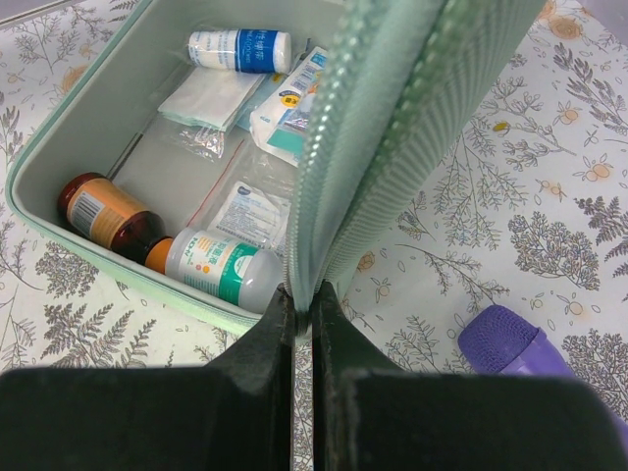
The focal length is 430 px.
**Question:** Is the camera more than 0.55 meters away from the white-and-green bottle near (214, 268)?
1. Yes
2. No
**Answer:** 2. No

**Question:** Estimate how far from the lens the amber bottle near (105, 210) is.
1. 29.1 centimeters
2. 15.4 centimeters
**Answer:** 1. 29.1 centimeters

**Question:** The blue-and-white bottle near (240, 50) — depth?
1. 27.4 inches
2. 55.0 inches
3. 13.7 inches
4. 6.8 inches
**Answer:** 3. 13.7 inches

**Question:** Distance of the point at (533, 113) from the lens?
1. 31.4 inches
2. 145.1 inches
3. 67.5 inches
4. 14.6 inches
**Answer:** 4. 14.6 inches

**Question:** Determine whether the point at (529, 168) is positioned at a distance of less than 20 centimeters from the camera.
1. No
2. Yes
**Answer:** 1. No

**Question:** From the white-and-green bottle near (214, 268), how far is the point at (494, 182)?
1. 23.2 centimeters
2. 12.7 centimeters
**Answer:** 1. 23.2 centimeters

